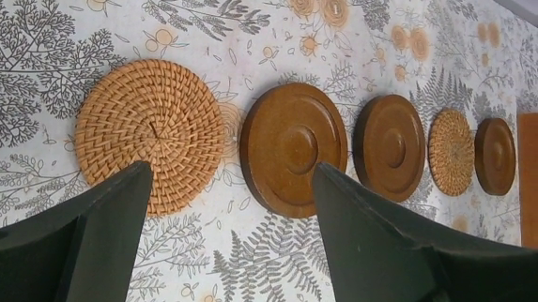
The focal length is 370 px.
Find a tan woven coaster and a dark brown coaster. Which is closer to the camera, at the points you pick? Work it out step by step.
Tan woven coaster: at (153, 113), depth: about 23.1 cm
Dark brown coaster: at (495, 143), depth: about 50.7 cm
Comparison: 23.1 < 50.7
Closer: tan woven coaster
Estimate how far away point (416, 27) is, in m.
0.423
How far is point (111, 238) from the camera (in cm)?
10.3
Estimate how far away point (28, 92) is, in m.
0.198
